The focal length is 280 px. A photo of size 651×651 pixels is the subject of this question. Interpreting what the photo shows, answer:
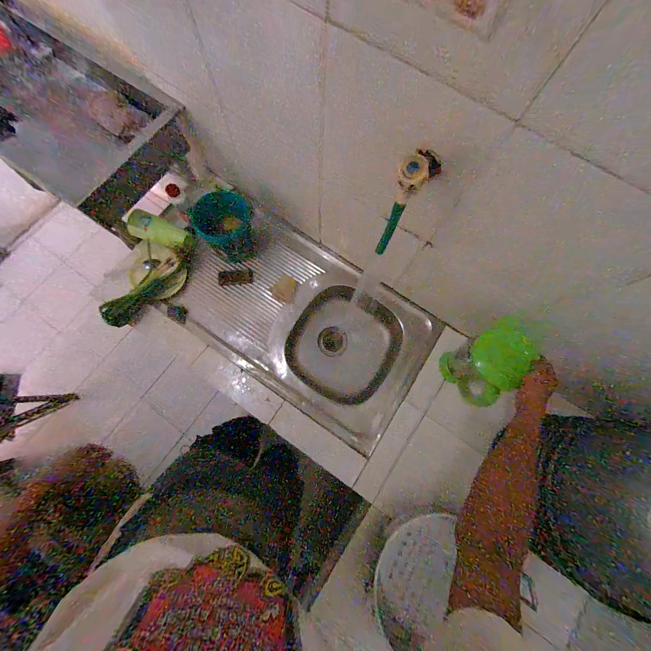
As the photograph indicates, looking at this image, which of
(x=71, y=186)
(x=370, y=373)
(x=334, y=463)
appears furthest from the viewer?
(x=370, y=373)

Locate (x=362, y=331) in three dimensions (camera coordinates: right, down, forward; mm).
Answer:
(125, 20, 933)

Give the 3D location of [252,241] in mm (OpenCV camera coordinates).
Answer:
(-234, -269, 881)

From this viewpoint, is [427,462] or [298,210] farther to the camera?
[298,210]

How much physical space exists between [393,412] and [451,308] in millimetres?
358

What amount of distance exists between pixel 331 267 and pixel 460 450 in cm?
65.2

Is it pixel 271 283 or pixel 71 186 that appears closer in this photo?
pixel 71 186

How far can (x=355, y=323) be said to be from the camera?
3.080ft

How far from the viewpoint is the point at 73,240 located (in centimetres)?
65.4

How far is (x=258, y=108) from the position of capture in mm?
751

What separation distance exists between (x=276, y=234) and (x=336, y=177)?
0.26 metres

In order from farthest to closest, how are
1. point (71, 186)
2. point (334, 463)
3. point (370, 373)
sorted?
point (370, 373) > point (334, 463) > point (71, 186)

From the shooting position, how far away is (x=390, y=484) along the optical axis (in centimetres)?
75.8

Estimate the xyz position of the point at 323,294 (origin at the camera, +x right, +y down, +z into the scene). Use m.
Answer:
(-0.005, -0.104, 0.936)

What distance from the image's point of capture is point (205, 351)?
86.3 cm

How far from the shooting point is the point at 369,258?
0.91 meters

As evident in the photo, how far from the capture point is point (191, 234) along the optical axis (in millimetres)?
855

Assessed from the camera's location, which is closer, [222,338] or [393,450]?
[393,450]

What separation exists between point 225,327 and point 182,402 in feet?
0.84

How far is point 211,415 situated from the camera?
84.1 centimetres

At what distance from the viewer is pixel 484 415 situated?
0.70m

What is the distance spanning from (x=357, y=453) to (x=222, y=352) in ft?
1.70
